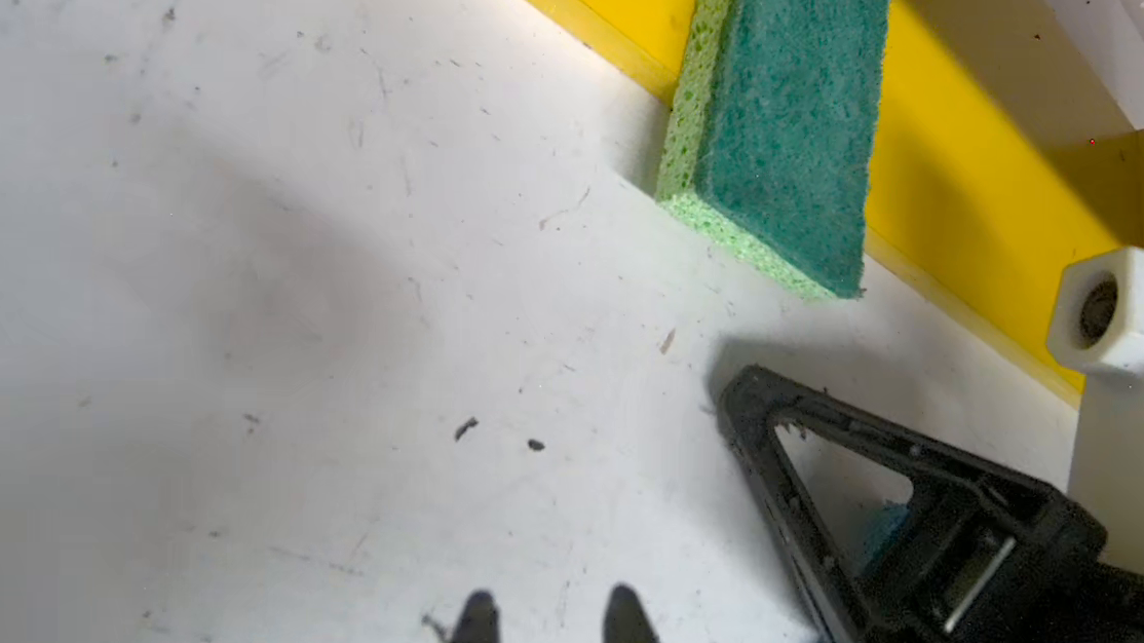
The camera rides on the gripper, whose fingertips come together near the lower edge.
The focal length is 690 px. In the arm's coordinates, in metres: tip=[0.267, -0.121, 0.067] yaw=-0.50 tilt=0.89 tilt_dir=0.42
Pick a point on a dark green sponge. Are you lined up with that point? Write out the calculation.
Dark green sponge: at (782, 71)
Spot straight below the gripper: (365, 543)
Error right in the image ≈ 0.105 m
Error up in the image ≈ 0.110 m
Image right, in the arm's axes = (cos(yaw), sin(yaw)) = (cos(-0.50), sin(-0.50)) = (0.878, -0.479)
Image up, in the arm's axes = (-sin(yaw), cos(yaw)) = (0.479, 0.878)
Move = error right · image right + error up · image up = 0.105 · (0.878, -0.479) + 0.110 · (0.479, 0.878) = (0.145, 0.046) m
New position = tip + move = (0.267, -0.121) + (0.145, 0.046) = (0.412, -0.075) m
Length of the move = √(0.145² + 0.046²) = 0.152 m
Lined up (within 0.02 m)? 0.152 ≥ 0.02, so no
